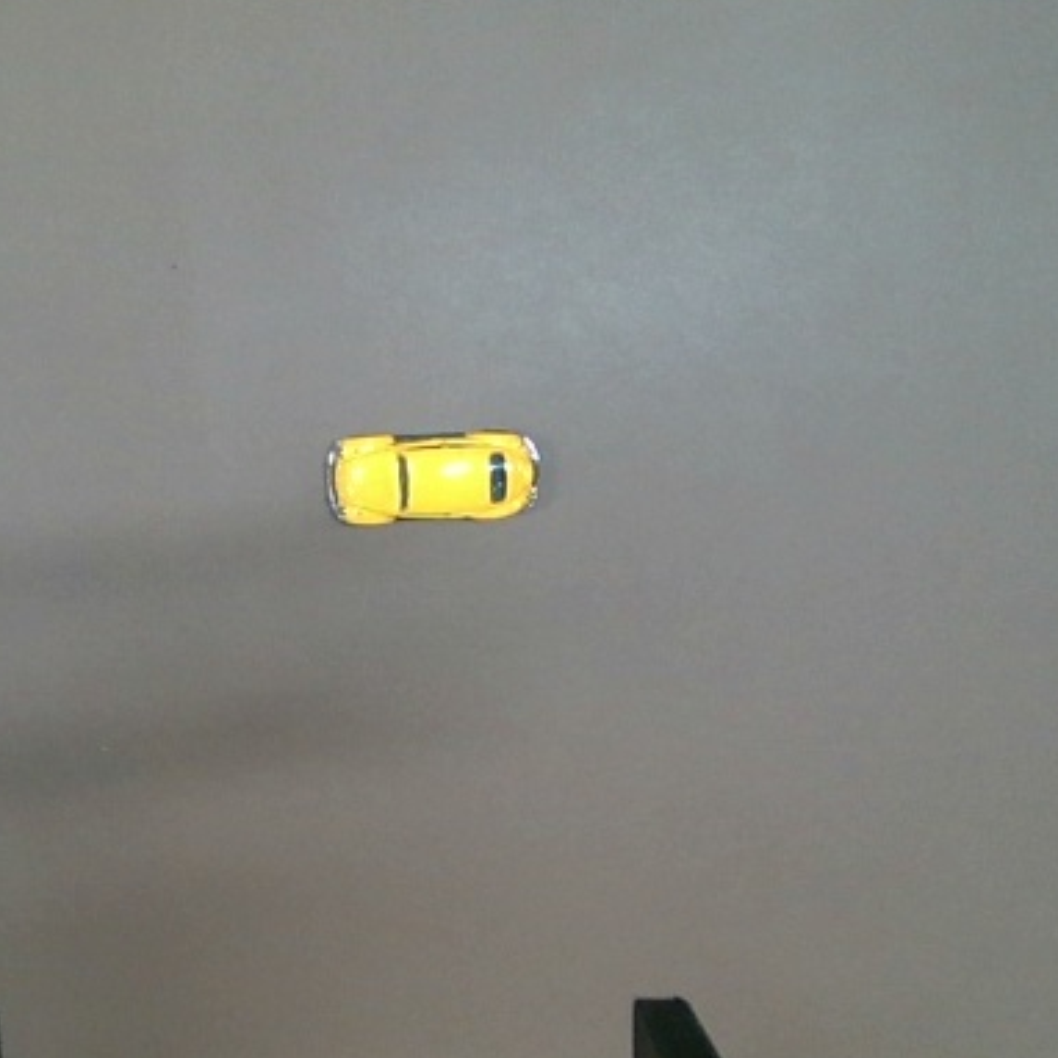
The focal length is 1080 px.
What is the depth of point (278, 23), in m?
0.555
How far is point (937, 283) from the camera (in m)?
0.568
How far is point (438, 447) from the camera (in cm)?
57.8
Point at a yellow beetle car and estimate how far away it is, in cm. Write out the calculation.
Pixel: (480, 472)
Endpoints: (327, 482), (537, 472)
Size in pixels = sqrt((537 - 327)**2 + (482 - 472)**2) = 210 px
Actual size ~ 11.4 cm
Depth = focal length * actual size / size in pixels = 1080 * 11.4 / 210 = 58.6 cm
